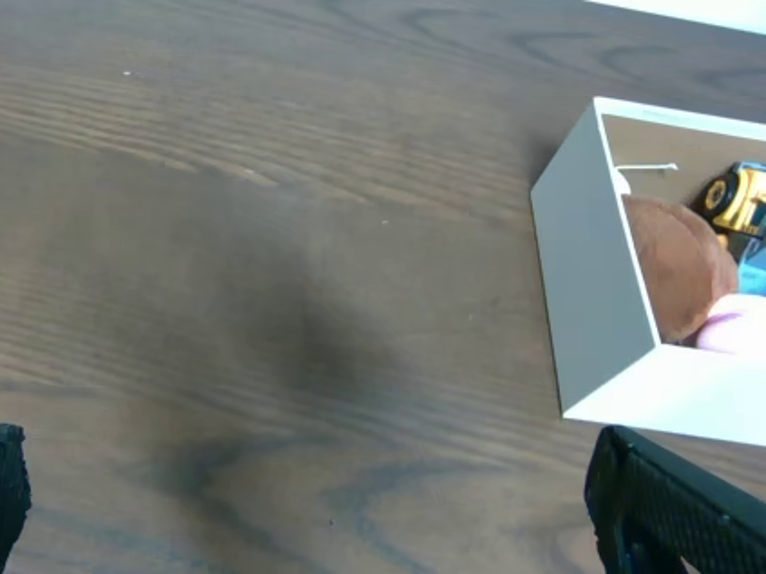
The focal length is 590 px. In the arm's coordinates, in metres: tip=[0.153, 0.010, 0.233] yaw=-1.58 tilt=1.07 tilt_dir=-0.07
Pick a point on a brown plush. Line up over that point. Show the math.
Brown plush: at (687, 263)
Where the gripper would land: below the image
Gap right in the image ~ 0.251 m
Gap up in the image ~ 0.166 m
Image right, in the arm's axes = (cos(yaw), sin(yaw)) = (cos(-1.58), sin(-1.58)) = (-0.009, -1.000)
Image up, in the arm's axes = (-sin(yaw), cos(yaw)) = (1.000, -0.009)
Move = gap right * image right + gap up * image up = 0.251 * (-0.009, -1.000) + 0.166 * (1.000, -0.009) = (0.164, -0.252) m
New position = tip + move = (0.153, 0.010) + (0.164, -0.252) = (0.317, -0.242) m
Distance to move = sqrt(0.164**2 + (-0.252)**2) = 0.301 m
Lined up to begin with (within 0.02 m)? 0.301 >= 0.02, so no
